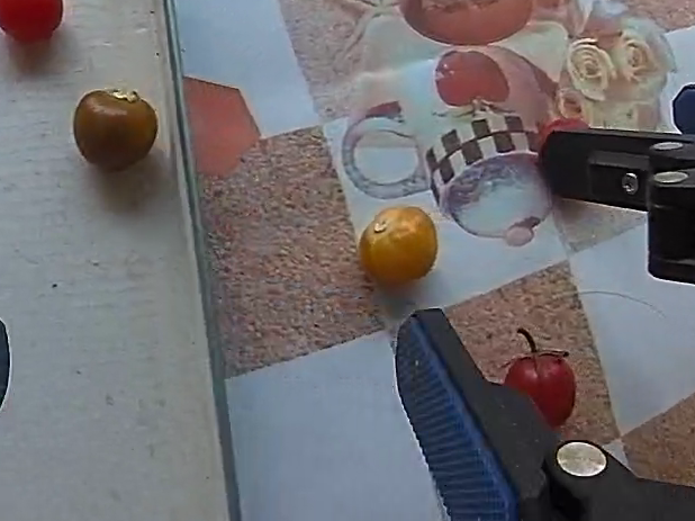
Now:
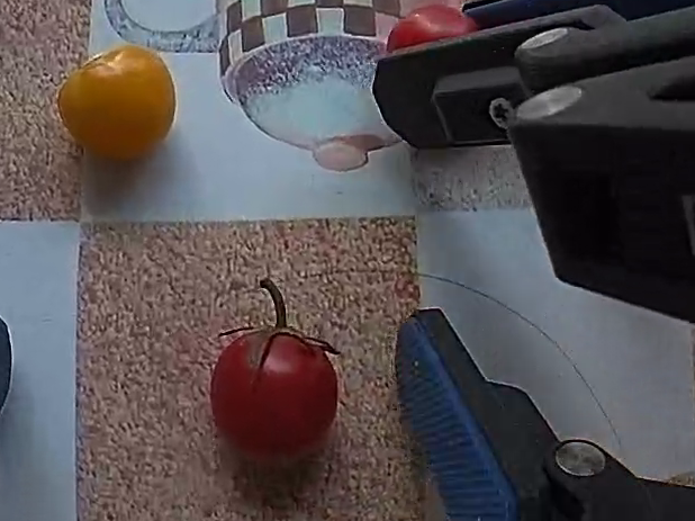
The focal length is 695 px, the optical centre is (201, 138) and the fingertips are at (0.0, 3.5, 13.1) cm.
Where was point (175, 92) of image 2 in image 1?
[437, 233]
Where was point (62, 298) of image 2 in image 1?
[391, 386]
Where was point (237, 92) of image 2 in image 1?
[450, 212]
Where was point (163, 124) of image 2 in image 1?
[433, 255]
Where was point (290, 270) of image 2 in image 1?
[513, 315]
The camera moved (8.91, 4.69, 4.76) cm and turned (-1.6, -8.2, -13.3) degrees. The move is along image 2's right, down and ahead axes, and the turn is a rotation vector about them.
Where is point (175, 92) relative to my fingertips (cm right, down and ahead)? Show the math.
In image 1: (437, 233)
Lens distortion: small
With the camera's turn undone = (437, 233) rotated by (1.6, 8.2, 13.3) degrees = (524, 285)
Shift in x = 524 - 175 = 349 px
Pixels from centre = 524 - 201 = 323 px
Depth = (focal length · move right - pixels from centre · move ahead) / shift = (695 · 8.91 - 323 · 4.76) / 349 = (6192.45 - 1537.48) / 349 = 4654.97 / 349 = 13.3 cm
Right of the camera = (x - centre x) · depth / focal length = (175 - 201) · 13.3 / 695 = -0.5 cm
Down from the camera = (y - centre y) · depth / focal length = (92 - 138) · 13.3 / 695 = -0.9 cm
Offset = (right, down, depth) - fingertips = (-0.5, -0.9, 13.3) - (0.0, 3.5, 13.1) = (-0.5, -4.4, 0.2) cm
Would the fingertips close on that exact spot? no
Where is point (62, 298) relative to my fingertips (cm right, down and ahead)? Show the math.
In image 1: (391, 386)
Lens distortion: noticeable, but triangulation still works here
With the camera's turn undone = (391, 386) rotated by (1.6, 8.2, 13.3) degrees = (436, 425)
Shift in x = 436 - 62 = 374 px
Pixels from centre = 436 - 201 = 235 px
Depth = (focal length · move right - pixels from centre · move ahead) / shift = (695 · 8.91 - 235 · 4.76) / 374 = (6192.45 - 1118.6) / 374 = 5073.85 / 374 = 13.6 cm
Right of the camera = (x - centre x) · depth / focal length = (62 - 201) · 13.6 / 695 = -2.7 cm
Down from the camera = (y - centre y) · depth / focal length = (298 - 138) · 13.6 / 695 = 3.1 cm
Offset = (right, down, depth) - fingertips = (-2.7, 3.1, 13.6) - (0.0, 3.5, 13.1) = (-2.7, -0.4, 0.5) cm
Would the fingertips close on that exact spot? maybe
